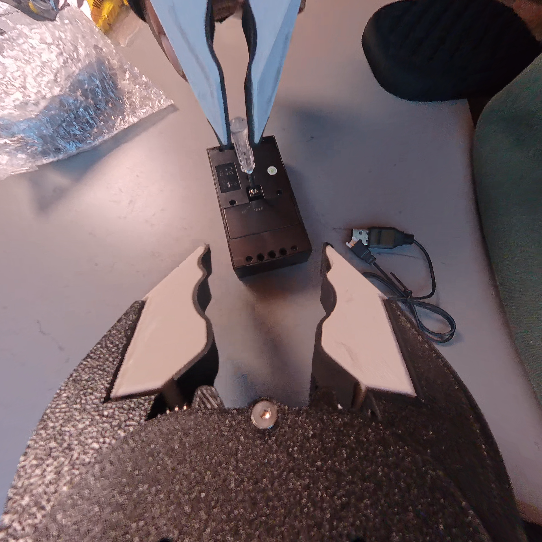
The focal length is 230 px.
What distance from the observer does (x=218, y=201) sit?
160 millimetres

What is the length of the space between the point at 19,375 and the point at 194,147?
21.7 centimetres

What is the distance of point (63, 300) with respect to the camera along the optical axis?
6.64 inches

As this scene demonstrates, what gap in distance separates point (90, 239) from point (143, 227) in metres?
0.042

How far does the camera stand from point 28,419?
0.147 meters

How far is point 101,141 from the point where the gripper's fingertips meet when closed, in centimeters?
18.9

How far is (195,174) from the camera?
201 millimetres

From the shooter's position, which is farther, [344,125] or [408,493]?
[344,125]

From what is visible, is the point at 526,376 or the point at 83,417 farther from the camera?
the point at 526,376

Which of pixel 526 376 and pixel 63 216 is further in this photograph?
pixel 63 216

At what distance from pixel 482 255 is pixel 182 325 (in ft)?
0.748

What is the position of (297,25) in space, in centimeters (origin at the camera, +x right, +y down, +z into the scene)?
(3.0, -27.5, 25.5)

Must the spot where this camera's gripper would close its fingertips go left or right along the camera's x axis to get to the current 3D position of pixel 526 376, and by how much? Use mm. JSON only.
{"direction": "right", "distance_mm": 177}

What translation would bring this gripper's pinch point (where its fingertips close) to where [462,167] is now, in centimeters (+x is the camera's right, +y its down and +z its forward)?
(17.4, -7.9, 5.3)

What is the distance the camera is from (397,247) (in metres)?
0.184

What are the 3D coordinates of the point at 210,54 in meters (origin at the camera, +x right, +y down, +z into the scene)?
(-0.025, -0.090, 0.094)

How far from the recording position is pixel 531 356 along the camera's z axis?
14.9cm

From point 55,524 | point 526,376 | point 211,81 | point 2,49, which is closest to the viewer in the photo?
point 55,524

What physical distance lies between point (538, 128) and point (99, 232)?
0.329 m

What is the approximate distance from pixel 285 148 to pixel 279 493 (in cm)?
22.9

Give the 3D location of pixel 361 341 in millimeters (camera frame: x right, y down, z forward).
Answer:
(30, 23, 74)

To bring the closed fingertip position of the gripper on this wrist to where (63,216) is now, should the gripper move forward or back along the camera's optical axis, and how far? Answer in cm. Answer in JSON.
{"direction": "forward", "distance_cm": 3.5}

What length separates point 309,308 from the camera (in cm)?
17.0

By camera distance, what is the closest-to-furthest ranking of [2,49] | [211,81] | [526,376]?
[211,81]
[526,376]
[2,49]

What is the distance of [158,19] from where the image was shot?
0.094 meters

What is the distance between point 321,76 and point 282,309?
24.3 cm

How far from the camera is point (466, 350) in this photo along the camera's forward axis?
0.162 meters
